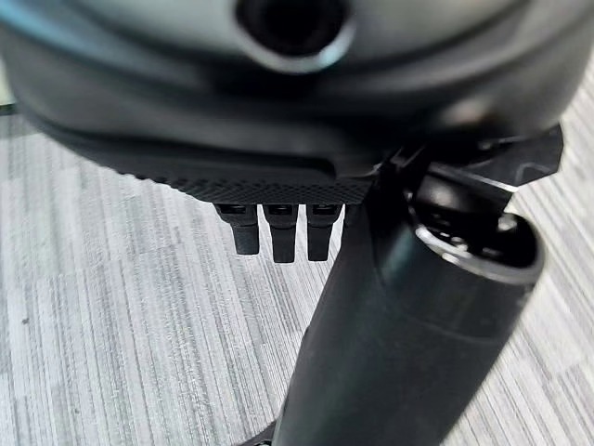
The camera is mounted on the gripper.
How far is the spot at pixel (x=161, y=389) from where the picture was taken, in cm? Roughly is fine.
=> about 60 cm
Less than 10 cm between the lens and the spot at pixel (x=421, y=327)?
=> yes
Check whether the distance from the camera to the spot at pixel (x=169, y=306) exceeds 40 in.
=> no
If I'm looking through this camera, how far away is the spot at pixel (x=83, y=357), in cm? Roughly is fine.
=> about 61 cm
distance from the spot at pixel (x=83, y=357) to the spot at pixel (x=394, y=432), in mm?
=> about 769 mm
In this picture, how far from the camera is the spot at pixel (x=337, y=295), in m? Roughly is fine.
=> about 0.08 m
